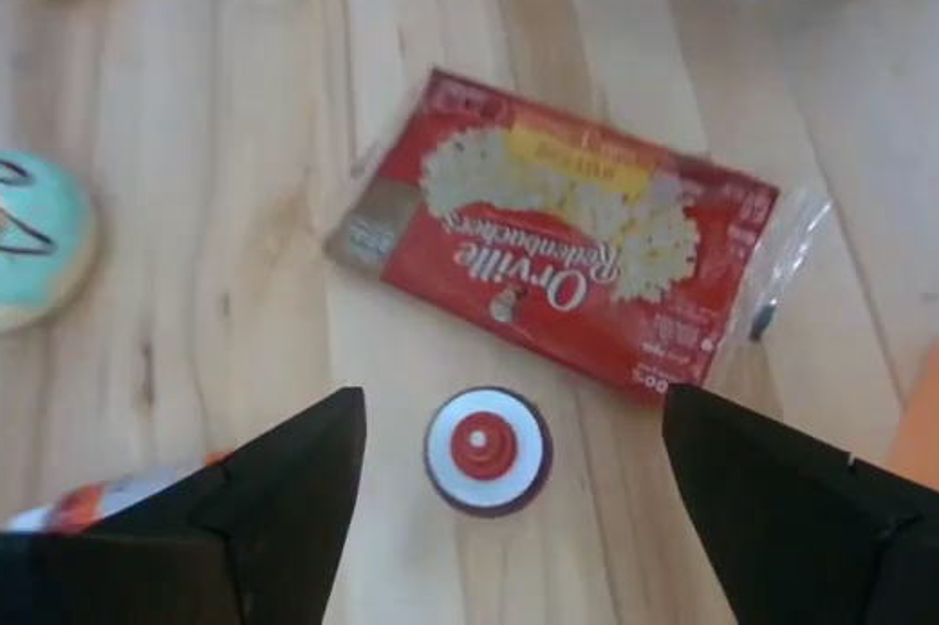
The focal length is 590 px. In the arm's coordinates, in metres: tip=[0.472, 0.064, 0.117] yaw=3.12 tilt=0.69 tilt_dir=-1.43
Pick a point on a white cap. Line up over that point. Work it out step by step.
White cap: at (488, 452)
Going straight down, the gripper lands at: (530, 427)
Offset right in the image: about -0.010 m
Offset up in the image: about -0.006 m
Image right, in the arm's axes = (cos(yaw), sin(yaw)) = (cos(3.12), sin(3.12)) = (-1.000, 0.022)
Image up, in the arm's axes = (-sin(yaw), cos(yaw)) = (-0.022, -1.000)
Move = offset right * image right + offset up * image up = -0.010 * (-1.000, 0.022) + (-0.006) * (-0.022, -1.000) = (0.010, 0.006) m
Goal = tip + move = (0.472, 0.064) + (0.010, 0.006) = (0.482, 0.070) m
Length of the move = sqrt(0.010^2 + 0.006^2) = 0.012 m
Already lined up (within 0.02 m)? 0.012 < 0.02, so yes
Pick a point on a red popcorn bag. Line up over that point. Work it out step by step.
Red popcorn bag: at (566, 230)
Going straight down, the gripper lands at: (530, 427)
Offset right in the image: about 0.014 m
Offset up in the image: about 0.088 m
Image right, in the arm's axes = (cos(yaw), sin(yaw)) = (cos(3.12), sin(3.12)) = (-1.000, 0.022)
Image up, in the arm's axes = (-sin(yaw), cos(yaw)) = (-0.022, -1.000)
Move = offset right * image right + offset up * image up = 0.014 * (-1.000, 0.022) + 0.088 * (-0.022, -1.000) = (-0.016, -0.088) m
Goal = tip + move = (0.472, 0.064) + (-0.016, -0.088) = (0.456, -0.024) m
Length of the move = sqrt((-0.016)^2 + (-0.088)^2) = 0.089 m
Already lined up (within 0.02 m)? 0.089 >= 0.02, so no
